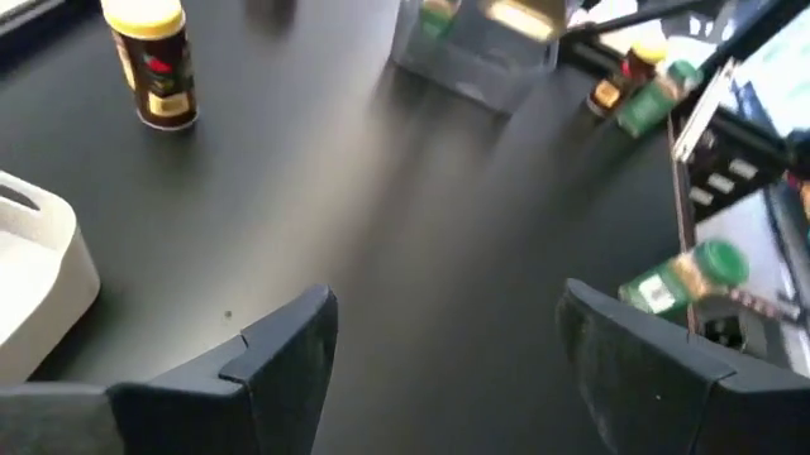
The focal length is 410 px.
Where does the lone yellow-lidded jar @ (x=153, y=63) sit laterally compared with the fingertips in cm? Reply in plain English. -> Compared with the fingertips, the lone yellow-lidded jar @ (x=153, y=63) sits off to the side by 21.8 cm to the left.
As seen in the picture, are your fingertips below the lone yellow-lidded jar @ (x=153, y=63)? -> Yes.
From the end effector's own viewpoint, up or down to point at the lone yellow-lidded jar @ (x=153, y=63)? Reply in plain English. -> To aim directly at the lone yellow-lidded jar @ (x=153, y=63), the end effector must shift, in its own camera frame, up.
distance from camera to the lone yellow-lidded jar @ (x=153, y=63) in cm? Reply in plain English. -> In camera coordinates, the lone yellow-lidded jar @ (x=153, y=63) has a depth of 32.9 cm.
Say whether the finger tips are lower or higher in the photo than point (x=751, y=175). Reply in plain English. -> The finger tips are lower in the photo.
